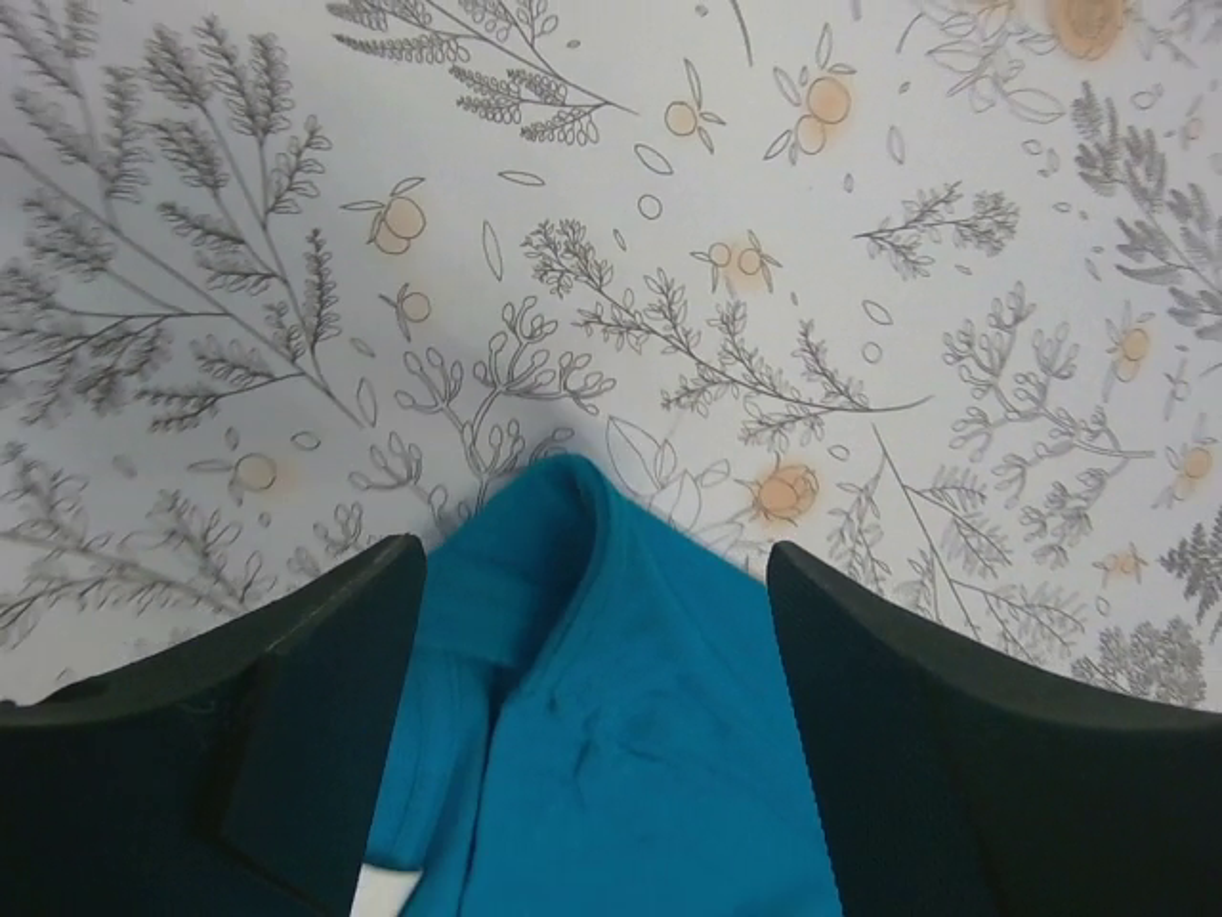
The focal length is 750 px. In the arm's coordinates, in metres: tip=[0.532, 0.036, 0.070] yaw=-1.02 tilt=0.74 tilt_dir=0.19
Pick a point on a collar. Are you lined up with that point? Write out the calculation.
Collar: at (554, 509)
Going straight down, the gripper lands at: (536, 502)
Error right in the image ≈ 0.005 m
Error up in the image ≈ -0.002 m
Image right, in the arm's axes = (cos(yaw), sin(yaw)) = (cos(-1.02), sin(-1.02)) = (0.523, -0.852)
Image up, in the arm's axes = (-sin(yaw), cos(yaw)) = (0.852, 0.523)
Move = error right * image right + error up * image up = 0.005 * (0.523, -0.852) + (-0.002) * (0.852, 0.523) = (0.001, -0.005) m
Target = tip + move = (0.532, 0.036) + (0.001, -0.005) = (0.533, 0.031) m
Length of the move = sqrt(0.001^2 + (-0.005)^2) = 0.005 m
Lined up (within 0.02 m)? 0.005 < 0.02, so yes
